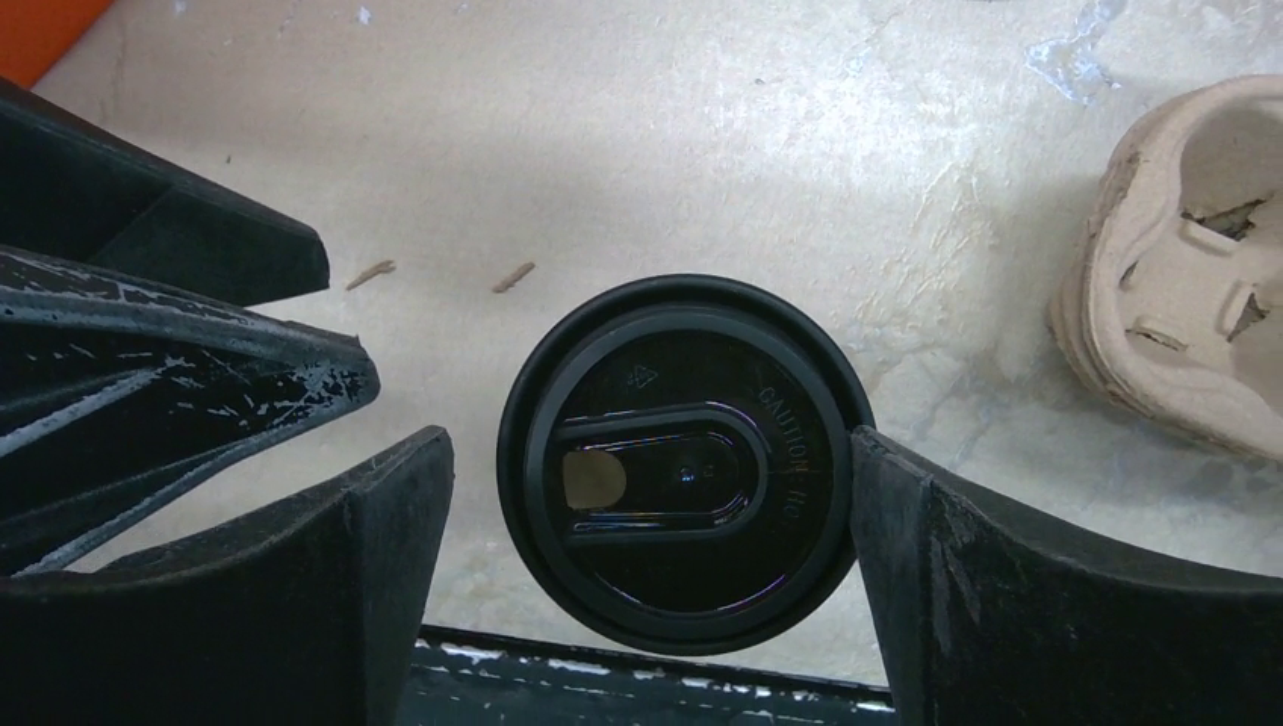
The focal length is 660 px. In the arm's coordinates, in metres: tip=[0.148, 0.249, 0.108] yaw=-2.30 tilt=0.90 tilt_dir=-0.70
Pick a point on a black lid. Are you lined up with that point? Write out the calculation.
Black lid: at (687, 401)
Where the gripper would land, going straight down: (646, 440)
Offset right in the image ≈ 0.009 m
Offset up in the image ≈ 0.009 m
Image right, in the arm's axes = (cos(yaw), sin(yaw)) = (cos(-2.30), sin(-2.30)) = (-0.666, -0.746)
Image up, in the arm's axes = (-sin(yaw), cos(yaw)) = (0.746, -0.666)
Move = offset right · image right + offset up · image up = 0.009 · (-0.666, -0.746) + 0.009 · (0.746, -0.666) = (0.001, -0.013) m
Goal = tip + move = (0.148, 0.249) + (0.001, -0.013) = (0.149, 0.236) m
Length of the move = √(0.001² + (-0.013)²) = 0.013 m
Lined up (within 0.02 m)? 0.013 < 0.02, so yes
